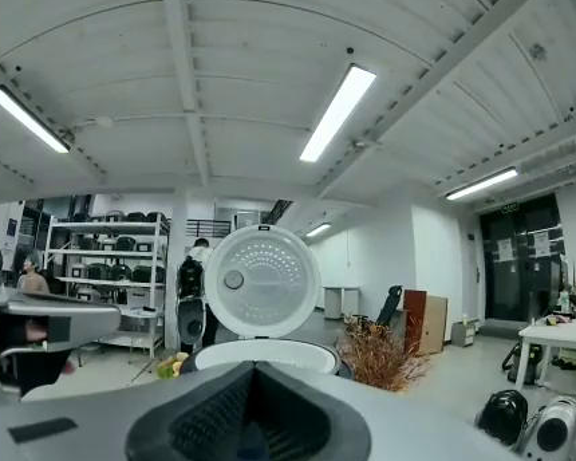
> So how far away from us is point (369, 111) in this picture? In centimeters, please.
The depth is 205.3 cm.
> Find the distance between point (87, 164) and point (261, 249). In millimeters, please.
Close to 3647 mm.
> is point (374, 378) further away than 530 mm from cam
nope
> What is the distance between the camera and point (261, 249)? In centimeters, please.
Roughly 47.4 cm from the viewpoint.
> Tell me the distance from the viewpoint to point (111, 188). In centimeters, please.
Its depth is about 277.1 cm.
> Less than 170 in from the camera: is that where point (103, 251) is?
yep
